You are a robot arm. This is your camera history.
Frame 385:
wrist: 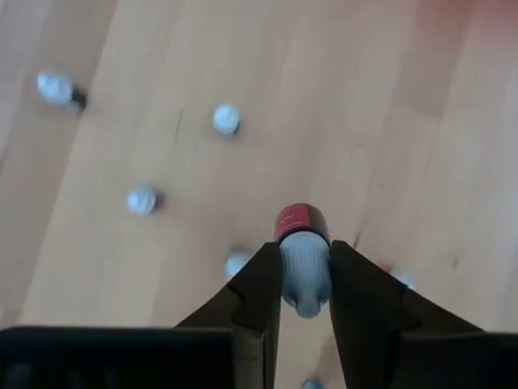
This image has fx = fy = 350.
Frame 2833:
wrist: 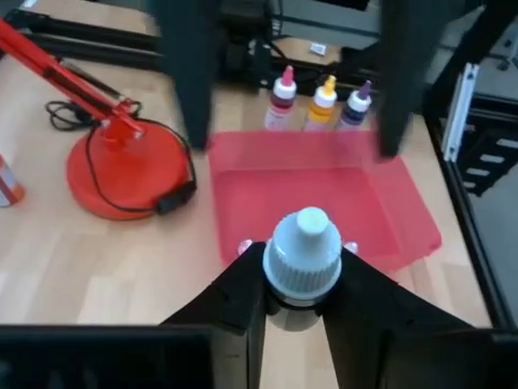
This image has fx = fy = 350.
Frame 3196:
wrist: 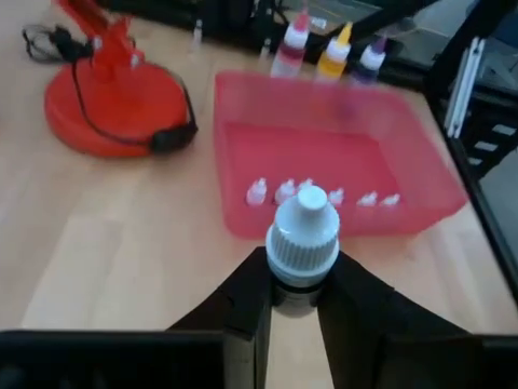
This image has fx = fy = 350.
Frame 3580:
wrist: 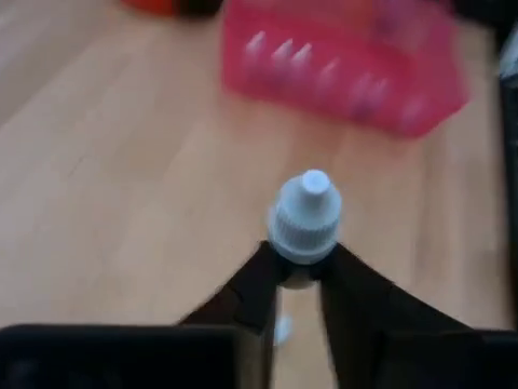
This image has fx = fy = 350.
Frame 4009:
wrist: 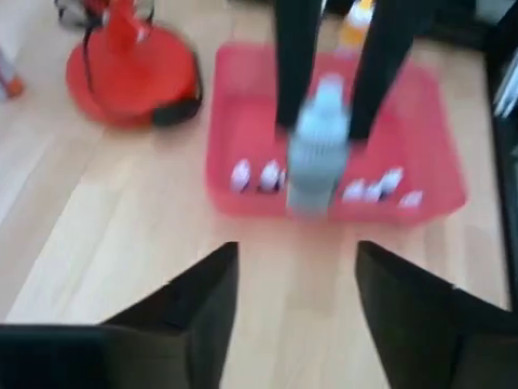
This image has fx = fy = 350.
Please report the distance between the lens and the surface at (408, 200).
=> It's roughly 356 mm from the lens.
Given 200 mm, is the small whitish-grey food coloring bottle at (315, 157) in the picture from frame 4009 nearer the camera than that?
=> yes
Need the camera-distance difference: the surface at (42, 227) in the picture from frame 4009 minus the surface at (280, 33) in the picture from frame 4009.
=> It's 248 mm deeper.
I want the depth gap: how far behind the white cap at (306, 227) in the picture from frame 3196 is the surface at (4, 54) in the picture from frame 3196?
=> Roughly 333 mm farther from the camera.
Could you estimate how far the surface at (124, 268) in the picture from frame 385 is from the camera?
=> The depth is 272 mm.
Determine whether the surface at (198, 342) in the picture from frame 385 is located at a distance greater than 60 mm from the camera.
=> no
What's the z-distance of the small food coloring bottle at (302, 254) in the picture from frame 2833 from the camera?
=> Depth: 75 mm.
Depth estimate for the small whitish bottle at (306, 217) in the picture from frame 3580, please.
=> Approximately 78 mm.
